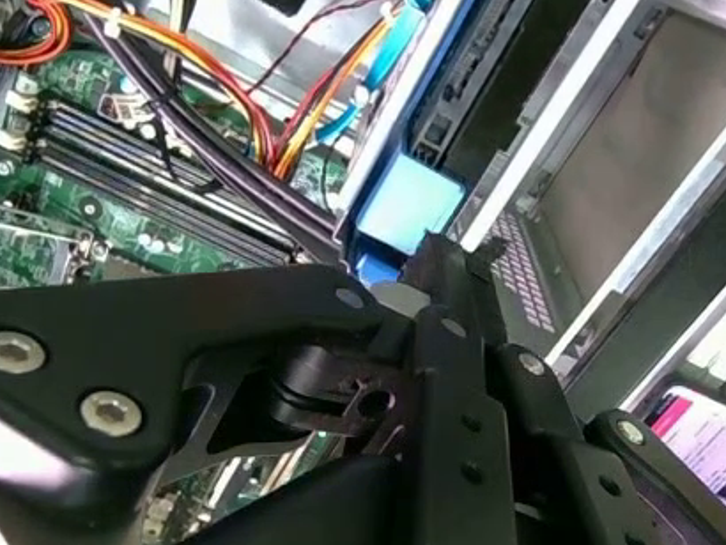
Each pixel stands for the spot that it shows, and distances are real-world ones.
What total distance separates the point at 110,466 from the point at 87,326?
0.068 ft

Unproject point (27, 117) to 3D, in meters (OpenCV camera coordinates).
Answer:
(-0.152, -0.070, 0.330)

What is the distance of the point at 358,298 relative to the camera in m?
0.117

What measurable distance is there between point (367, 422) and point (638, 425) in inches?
1.88

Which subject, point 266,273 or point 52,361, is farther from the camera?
point 266,273

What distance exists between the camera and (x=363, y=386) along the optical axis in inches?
4.39

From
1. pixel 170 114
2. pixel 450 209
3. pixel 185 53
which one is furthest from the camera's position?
pixel 170 114

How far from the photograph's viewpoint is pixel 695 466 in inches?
16.70

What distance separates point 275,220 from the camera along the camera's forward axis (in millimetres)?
287

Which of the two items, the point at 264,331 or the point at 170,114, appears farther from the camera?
the point at 170,114

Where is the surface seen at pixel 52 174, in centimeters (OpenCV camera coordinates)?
(-15.2, -4.8, 35.4)

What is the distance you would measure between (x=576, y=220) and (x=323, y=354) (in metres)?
0.222

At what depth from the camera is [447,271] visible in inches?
5.76

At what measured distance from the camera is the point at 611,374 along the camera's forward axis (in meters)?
0.206

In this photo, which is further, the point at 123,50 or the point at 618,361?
the point at 123,50

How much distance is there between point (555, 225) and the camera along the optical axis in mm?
322

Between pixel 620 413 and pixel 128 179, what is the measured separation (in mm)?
288

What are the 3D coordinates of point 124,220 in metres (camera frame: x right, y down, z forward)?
(-0.121, -0.026, 0.364)

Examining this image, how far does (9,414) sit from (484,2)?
0.160 m

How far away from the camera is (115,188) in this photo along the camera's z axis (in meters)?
0.354

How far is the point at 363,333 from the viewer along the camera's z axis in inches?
4.38

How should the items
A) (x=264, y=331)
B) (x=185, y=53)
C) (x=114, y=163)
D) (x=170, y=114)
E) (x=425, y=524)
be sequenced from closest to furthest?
(x=425, y=524)
(x=264, y=331)
(x=185, y=53)
(x=170, y=114)
(x=114, y=163)
